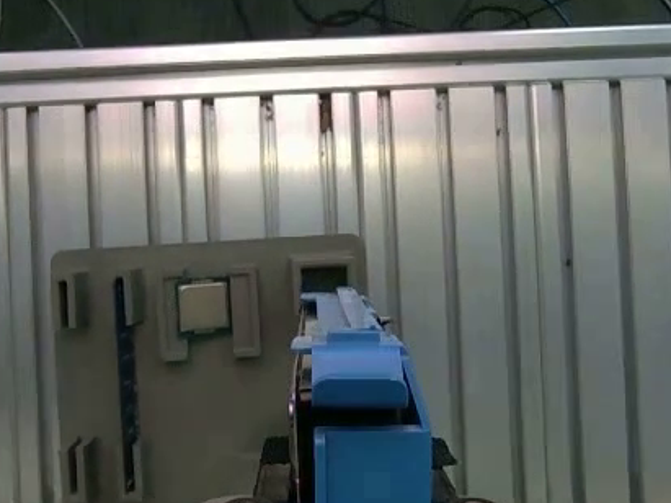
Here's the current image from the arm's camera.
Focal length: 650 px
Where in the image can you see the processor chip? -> 199,306
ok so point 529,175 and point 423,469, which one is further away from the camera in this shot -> point 529,175
